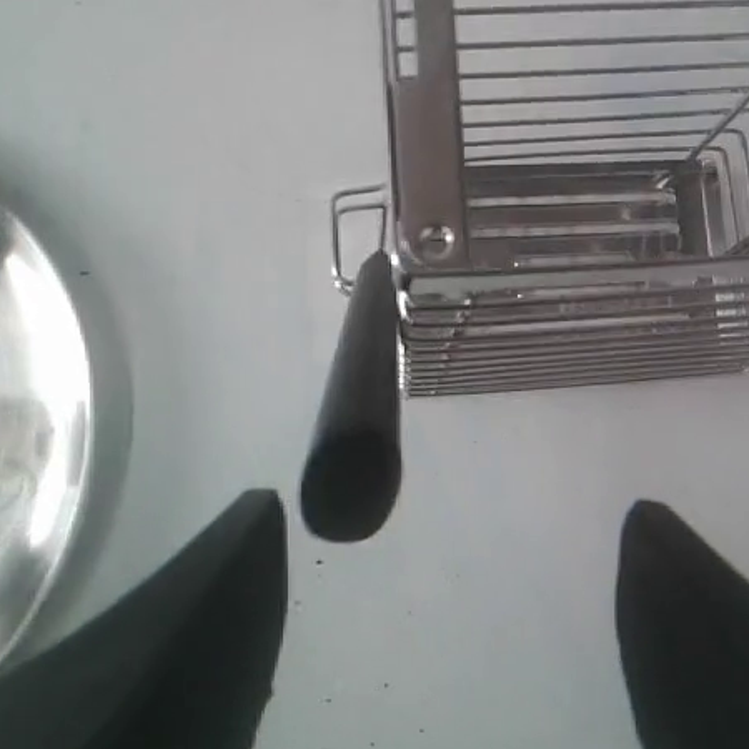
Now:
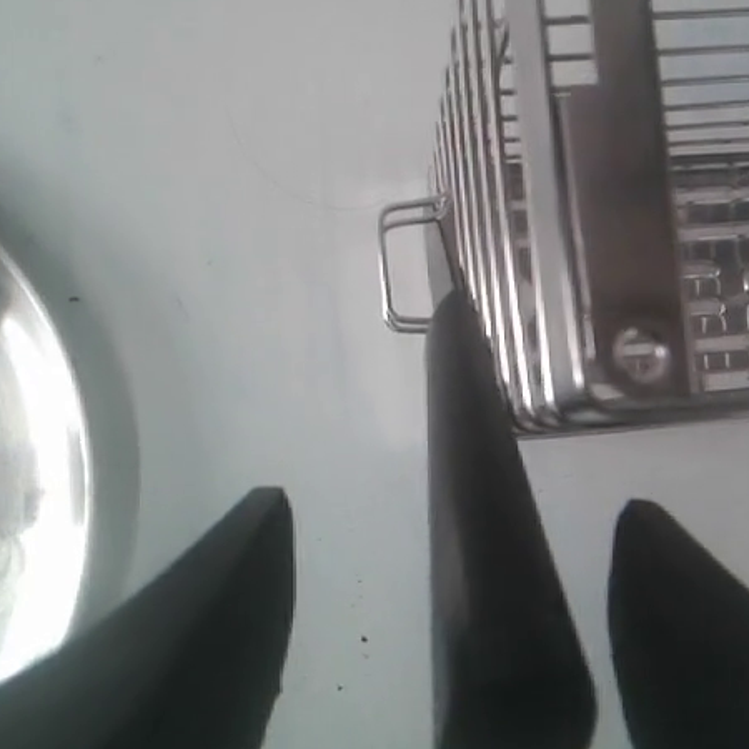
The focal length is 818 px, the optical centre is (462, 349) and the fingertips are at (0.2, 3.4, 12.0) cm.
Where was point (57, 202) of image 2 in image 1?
[72, 191]
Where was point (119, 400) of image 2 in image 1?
[118, 357]
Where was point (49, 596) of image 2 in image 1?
[52, 515]
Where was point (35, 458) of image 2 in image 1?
[47, 402]
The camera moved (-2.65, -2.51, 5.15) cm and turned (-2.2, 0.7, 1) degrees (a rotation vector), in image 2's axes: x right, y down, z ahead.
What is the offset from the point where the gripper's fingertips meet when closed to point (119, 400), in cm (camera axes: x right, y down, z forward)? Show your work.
Match in image 1: (118, 357)
Lens distortion: small
Corrected for the turn = (118, 357) rotated by (2.2, -0.7, -1) degrees = (106, 332)
Shift in y = 332 − 400 = -68 px
Pixels from centre = 332 − 349 = -17 px
Depth = (focal length × move down − pixels from centre × move ahead) / shift = (818 × (-2.51) − (-17) × 5.15) / (-68) = (-2053.18 − (-87.55)) / (-68) = -1965.63 / (-68) = 28.9 cm
Right of the camera = (x − centre x) × depth / focal length = (119 − 462) × 28.9 / 818 = -12.1 cm
Down from the camera = (y − centre y) × depth / focal length = (400 − 349) × 28.9 / 818 = 1.8 cm
From the fingertips = (right, down, depth) − fingertips = (-12.1, 1.8, 28.9) − (0.2, 3.4, 12.0) = (-12.3, -1.6, 16.9) cm
Between the fingers? no
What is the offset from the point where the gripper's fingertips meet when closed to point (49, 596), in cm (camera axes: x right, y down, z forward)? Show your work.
Match in image 1: (52, 515)
Lens distortion: small
Corrected for the turn = (52, 515) rotated by (2.2, -0.7, -1) degrees = (45, 491)
Shift in y = 491 − 596 = -105 px
Pixels from centre = 491 − 349 = 142 px
Depth = (focal length × move down − pixels from centre × move ahead) / shift = (818 × (-2.51) − 142 × 5.15) / (-105) = (-2053.18 − 731.3) / (-105) = -2784.48 / (-105) = 26.5 cm
Right of the camera ≈ -13.2 cm
Down from the camera ≈ 7.9 cm
From the fingertips = (right, down, depth) − fingertips = (-13.2, 7.9, 26.5) − (0.2, 3.4, 12.0) = (-13.4, 4.5, 14.5) cm
Between the fingers? no
